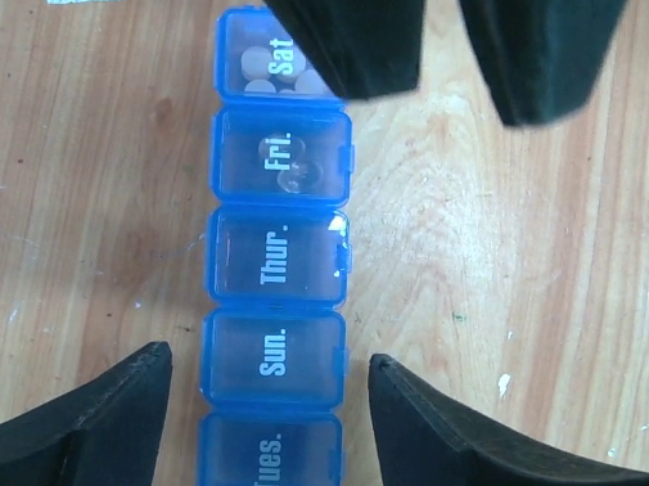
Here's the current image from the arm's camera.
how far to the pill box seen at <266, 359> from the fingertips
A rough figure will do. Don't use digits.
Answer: Thirteen millimetres
